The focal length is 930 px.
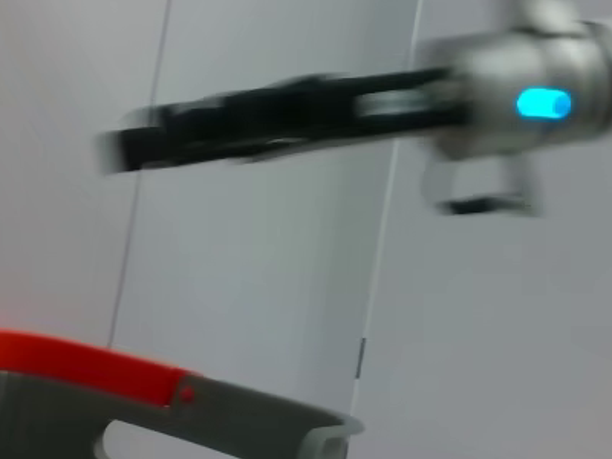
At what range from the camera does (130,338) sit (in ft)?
2.229

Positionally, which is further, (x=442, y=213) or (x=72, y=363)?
(x=442, y=213)

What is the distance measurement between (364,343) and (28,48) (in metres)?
0.543

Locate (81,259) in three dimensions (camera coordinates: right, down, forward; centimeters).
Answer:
(-15.2, 2.0, 62.7)

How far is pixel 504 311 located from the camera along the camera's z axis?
939 mm

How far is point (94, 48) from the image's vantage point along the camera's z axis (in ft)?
2.006

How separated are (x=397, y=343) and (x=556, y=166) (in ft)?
0.794

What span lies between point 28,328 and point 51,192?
0.089 meters

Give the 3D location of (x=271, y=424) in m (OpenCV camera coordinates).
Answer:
(-0.018, 0.104, 0.494)

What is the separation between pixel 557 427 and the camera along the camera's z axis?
904mm

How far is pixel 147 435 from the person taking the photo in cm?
74.0

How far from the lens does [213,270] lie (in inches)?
29.78

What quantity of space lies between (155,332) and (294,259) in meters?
0.196

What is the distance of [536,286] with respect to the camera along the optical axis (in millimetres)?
928

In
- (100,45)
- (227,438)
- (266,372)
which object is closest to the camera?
(227,438)

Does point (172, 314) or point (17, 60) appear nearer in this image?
point (17, 60)

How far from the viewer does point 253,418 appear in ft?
1.646

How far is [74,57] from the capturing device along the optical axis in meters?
0.598

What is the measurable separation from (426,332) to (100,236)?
43.6 centimetres

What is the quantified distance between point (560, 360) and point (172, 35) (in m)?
0.492

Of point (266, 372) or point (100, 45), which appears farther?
point (266, 372)

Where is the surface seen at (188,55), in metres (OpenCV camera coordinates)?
(-0.088, -0.130, 0.695)

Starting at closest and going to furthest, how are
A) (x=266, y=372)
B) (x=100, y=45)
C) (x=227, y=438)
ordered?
(x=227, y=438)
(x=100, y=45)
(x=266, y=372)
